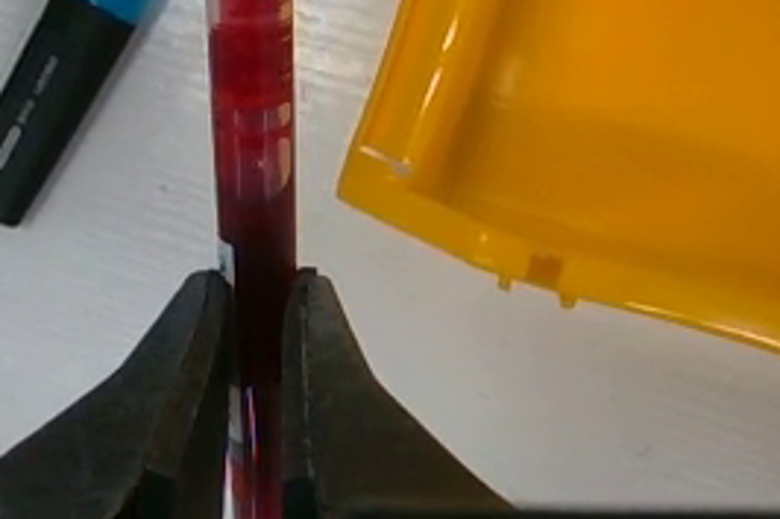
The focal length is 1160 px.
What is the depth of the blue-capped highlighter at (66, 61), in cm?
34.7
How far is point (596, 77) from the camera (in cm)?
32.5
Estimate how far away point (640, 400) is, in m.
0.326
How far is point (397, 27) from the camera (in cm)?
30.5
